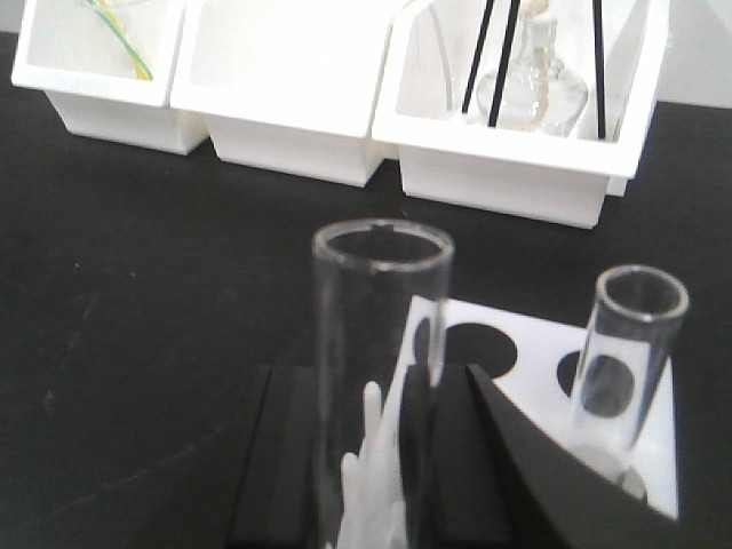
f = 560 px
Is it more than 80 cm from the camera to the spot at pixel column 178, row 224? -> No.
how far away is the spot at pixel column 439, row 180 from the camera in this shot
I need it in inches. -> 15.2 in.
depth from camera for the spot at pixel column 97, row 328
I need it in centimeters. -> 31.9 cm.
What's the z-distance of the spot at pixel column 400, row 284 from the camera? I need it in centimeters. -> 8.3 cm.
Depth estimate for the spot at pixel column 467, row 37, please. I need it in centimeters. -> 47.7 cm.
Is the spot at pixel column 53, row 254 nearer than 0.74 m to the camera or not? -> Yes.
